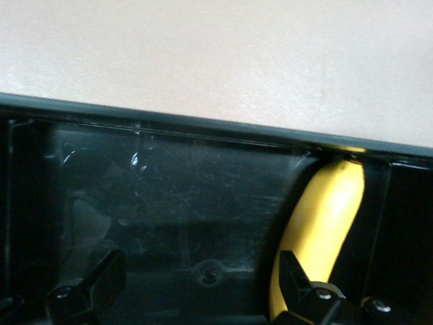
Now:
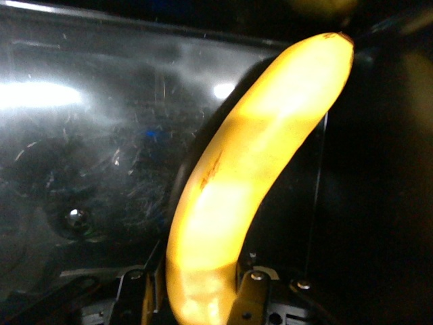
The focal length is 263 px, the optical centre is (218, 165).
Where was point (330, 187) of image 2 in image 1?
[383, 257]
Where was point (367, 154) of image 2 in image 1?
[416, 243]
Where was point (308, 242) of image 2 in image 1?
[362, 293]
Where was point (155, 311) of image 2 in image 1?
on the gripper
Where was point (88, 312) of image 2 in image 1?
on the gripper
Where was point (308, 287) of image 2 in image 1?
on the gripper
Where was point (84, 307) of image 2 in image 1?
on the gripper
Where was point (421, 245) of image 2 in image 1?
out of view
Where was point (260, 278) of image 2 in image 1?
on the gripper
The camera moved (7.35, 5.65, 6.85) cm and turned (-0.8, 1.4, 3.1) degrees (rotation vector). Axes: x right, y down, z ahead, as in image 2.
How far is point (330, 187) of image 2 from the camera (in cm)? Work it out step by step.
Match in image 1: (383, 257)
Lens distortion: small
With the camera's turn undone = (383, 257) rotated by (0.8, -1.4, -3.1) degrees = (378, 243)
Disparity in y = 243 − 187 = 56 px
Pixels from centre = 243 − 165 = 78 px
Depth = (focal length × move down − pixels from centre × move ahead) ÷ disparity = (263 × 5.65 − 78 × 6.85) ÷ 56 = (1485.95 − 534.3) ÷ 56 = 951.65 ÷ 56 = 17.0 cm
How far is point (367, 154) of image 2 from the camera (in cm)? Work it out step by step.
Match in image 1: (416, 243)
Lens distortion: small
With the camera's turn undone = (416, 243) rotated by (0.8, -1.4, -3.1) degrees = (409, 227)
Disparity in y = 227 − 154 = 73 px
Pixels from centre = 227 − 165 = 62 px
Depth = (focal length × move down − pixels from centre × move ahead) ÷ disparity = (263 × 5.65 − 62 × 6.85) ÷ 73 = (1485.95 − 424.7) ÷ 73 = 1061.25 ÷ 73 = 14.5 cm
